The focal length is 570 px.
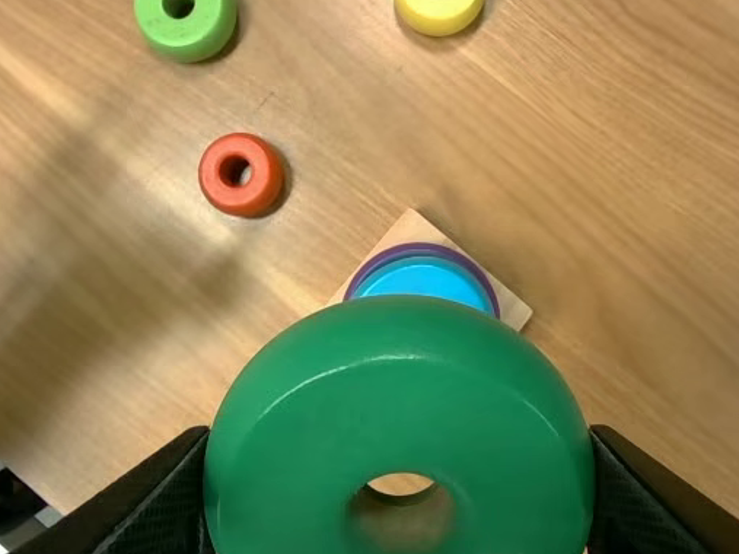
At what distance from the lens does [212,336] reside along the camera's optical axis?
12.61 inches

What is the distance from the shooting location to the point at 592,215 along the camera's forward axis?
0.30 m

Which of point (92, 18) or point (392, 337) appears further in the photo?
point (92, 18)

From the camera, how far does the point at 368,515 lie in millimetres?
89

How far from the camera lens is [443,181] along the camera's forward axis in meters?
0.31

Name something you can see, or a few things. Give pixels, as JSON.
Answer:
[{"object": "purple ring", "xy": [489, 289]}, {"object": "dark green ring", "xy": [400, 446]}]

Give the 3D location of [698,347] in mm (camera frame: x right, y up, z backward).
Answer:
(179, -39, -298)

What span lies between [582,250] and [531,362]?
245 mm

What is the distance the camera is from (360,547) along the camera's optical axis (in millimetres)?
83

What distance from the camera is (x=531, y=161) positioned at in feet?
0.99

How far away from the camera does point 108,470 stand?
0.33m

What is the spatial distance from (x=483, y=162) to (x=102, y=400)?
9.84 inches

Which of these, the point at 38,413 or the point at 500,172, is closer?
the point at 500,172

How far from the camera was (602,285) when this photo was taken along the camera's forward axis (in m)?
0.30

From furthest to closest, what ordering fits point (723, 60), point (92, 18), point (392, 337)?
point (92, 18), point (723, 60), point (392, 337)

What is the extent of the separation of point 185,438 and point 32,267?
290 mm

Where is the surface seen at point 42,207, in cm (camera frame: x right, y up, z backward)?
(-18.5, 3.9, -32.6)

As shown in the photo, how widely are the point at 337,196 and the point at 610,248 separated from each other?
5.96 inches
